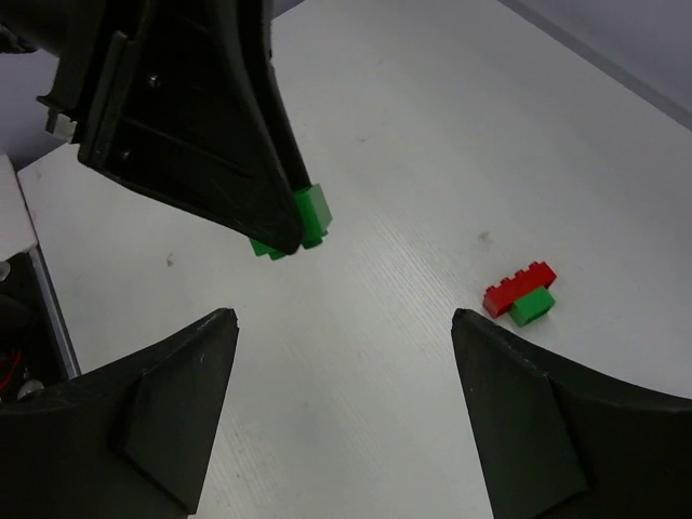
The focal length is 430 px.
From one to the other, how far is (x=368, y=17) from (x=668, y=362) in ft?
1.843

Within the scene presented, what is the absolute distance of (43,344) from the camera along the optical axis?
475 millimetres

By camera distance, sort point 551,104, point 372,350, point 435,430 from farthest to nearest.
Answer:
point 551,104 > point 372,350 > point 435,430

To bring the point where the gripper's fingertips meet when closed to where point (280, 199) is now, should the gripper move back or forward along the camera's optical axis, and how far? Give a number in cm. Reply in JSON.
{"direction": "forward", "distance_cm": 1.8}

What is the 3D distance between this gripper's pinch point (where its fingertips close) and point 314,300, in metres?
0.300

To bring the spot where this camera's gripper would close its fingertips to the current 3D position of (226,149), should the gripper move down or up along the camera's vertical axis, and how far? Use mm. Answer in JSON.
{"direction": "up", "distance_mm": 61}

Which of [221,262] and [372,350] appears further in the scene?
[221,262]

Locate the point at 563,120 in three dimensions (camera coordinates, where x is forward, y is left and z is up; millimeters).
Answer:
(486, -255, 158)

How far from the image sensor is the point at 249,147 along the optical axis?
0.522 ft

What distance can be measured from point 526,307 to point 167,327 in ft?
1.199

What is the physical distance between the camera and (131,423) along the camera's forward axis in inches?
3.08

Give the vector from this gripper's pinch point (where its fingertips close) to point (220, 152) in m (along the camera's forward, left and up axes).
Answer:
(0.011, 0.046, 0.060)

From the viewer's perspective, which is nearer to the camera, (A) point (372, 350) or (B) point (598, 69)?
(A) point (372, 350)

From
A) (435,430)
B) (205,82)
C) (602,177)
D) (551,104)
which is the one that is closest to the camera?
(205,82)

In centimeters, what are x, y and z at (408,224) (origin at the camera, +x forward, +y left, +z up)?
(46.5, -7.2, 3.6)

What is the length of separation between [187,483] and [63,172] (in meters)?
0.623

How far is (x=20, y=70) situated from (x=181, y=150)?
1.885ft

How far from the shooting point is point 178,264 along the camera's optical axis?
0.493m

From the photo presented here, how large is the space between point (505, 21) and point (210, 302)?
1.724 feet

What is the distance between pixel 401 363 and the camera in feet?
1.329

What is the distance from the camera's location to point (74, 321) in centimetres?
48.5

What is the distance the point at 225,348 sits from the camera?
13.8cm

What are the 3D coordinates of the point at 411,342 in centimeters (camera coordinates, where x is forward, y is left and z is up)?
(41.2, -6.7, -8.2)

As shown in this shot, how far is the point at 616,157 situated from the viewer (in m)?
0.456

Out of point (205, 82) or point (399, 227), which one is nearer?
point (205, 82)

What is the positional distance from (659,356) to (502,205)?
19.7 cm

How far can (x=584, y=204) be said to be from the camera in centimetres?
44.0
